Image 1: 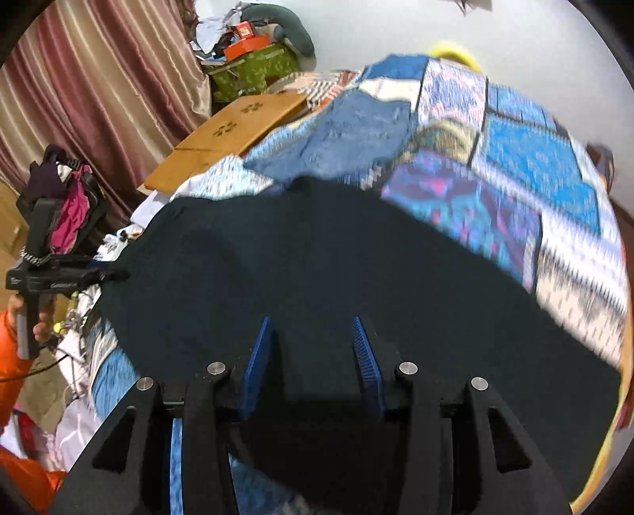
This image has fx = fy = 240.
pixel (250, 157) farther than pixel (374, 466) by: 342 mm
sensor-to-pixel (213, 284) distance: 177 mm
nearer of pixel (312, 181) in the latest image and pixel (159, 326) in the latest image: pixel (159, 326) in the latest image
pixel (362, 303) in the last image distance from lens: 148 mm
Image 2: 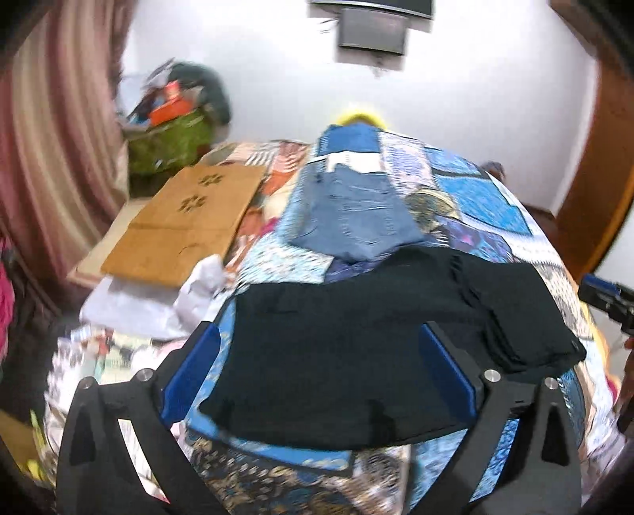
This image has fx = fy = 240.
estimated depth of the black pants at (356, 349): 211 mm
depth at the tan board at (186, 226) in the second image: 525 mm
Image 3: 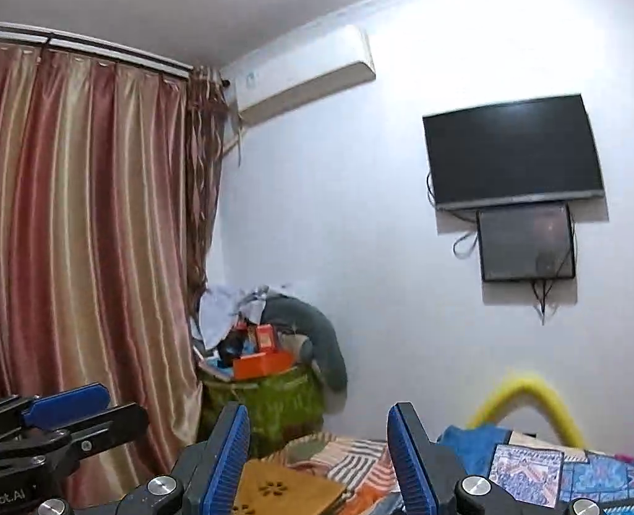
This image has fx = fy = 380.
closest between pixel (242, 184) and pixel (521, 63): pixel (521, 63)
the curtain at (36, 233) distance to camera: 1328 mm
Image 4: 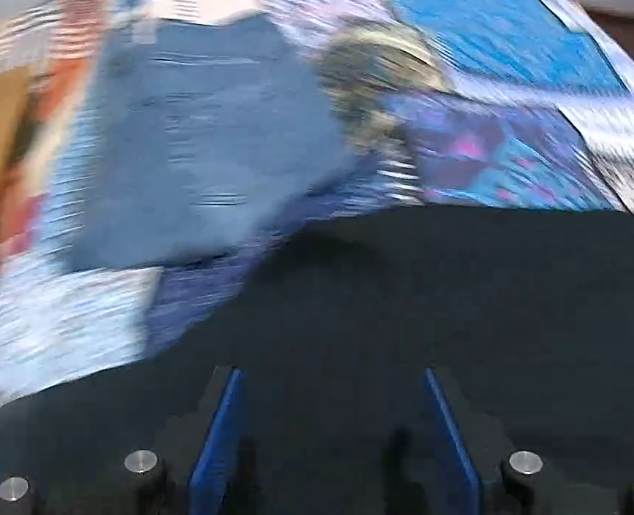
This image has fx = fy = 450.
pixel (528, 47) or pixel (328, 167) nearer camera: pixel (328, 167)
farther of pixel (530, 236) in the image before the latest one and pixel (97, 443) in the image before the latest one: pixel (530, 236) in the image before the latest one
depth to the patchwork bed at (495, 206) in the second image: 548 mm
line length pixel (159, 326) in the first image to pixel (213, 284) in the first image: 59 mm
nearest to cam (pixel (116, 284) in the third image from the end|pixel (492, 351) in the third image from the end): pixel (492, 351) in the third image from the end
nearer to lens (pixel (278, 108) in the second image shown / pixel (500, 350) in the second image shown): pixel (500, 350) in the second image shown
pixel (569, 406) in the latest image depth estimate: 166 mm
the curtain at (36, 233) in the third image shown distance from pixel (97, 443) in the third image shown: 1642 mm
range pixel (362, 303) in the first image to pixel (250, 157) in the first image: 394 mm
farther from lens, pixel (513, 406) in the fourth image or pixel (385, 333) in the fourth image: pixel (385, 333) in the fourth image
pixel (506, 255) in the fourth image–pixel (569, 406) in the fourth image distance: 88 mm
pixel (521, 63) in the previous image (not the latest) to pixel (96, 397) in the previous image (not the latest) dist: 1875 mm
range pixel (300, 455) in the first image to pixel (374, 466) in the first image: 39 mm
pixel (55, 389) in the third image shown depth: 1221 mm
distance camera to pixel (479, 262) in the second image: 293 mm
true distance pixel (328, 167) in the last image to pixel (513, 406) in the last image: 213 mm
